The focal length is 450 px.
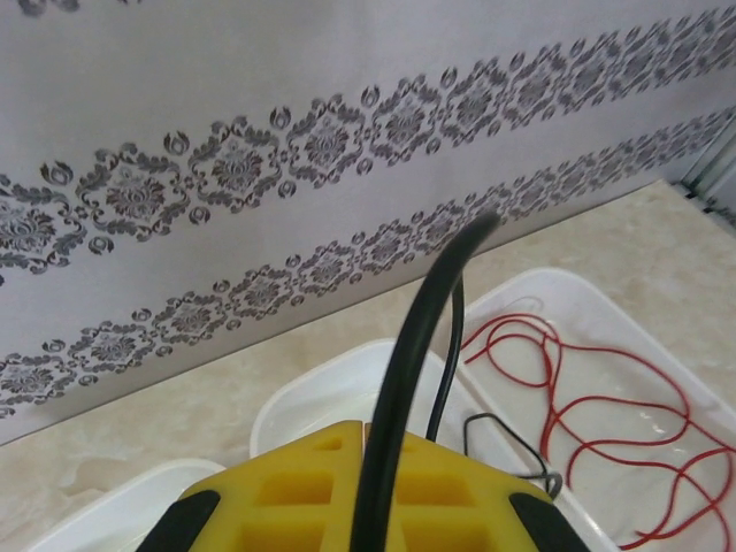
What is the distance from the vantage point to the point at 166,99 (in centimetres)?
22.3

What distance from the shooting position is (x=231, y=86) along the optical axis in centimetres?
23.5

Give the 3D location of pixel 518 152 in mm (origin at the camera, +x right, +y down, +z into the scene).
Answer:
(142, -114, 405)

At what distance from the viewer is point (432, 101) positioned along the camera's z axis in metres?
0.311

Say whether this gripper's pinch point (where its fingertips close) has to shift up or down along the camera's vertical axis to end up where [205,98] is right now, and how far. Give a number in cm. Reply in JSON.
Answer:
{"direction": "up", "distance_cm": 12.8}

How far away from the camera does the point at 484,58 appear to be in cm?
30.3

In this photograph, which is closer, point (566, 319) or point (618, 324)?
point (618, 324)

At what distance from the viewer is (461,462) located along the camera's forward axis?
0.073 meters

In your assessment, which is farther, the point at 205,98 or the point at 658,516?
the point at 658,516

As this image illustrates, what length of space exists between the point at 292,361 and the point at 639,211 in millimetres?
478

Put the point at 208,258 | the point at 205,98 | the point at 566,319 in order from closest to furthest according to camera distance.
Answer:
the point at 205,98 → the point at 208,258 → the point at 566,319

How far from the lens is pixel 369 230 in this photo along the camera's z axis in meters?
0.386

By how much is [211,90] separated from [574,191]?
43.1 centimetres

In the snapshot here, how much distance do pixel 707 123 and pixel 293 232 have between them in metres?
0.543

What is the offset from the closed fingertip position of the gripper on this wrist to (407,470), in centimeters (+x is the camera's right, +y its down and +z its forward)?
(0.7, -0.4, -2.2)

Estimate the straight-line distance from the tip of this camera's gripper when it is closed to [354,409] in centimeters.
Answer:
31.1

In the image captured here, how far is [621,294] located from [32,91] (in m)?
0.532

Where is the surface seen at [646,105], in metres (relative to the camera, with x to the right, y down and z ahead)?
(0.287, -0.175, 0.449)

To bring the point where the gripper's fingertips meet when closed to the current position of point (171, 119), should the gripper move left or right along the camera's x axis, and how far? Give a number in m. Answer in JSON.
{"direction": "left", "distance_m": 0.098}

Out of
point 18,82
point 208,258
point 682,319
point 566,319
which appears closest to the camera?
point 18,82

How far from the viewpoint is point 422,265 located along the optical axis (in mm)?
476

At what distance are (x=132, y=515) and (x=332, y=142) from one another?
0.954 ft

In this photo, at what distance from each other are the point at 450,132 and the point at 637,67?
198mm

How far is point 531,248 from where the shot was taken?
524 mm

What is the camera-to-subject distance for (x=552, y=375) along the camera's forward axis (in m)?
0.426

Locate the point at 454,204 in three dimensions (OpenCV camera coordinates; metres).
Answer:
(0.088, -0.070, 0.420)

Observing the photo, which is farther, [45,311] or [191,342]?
[191,342]
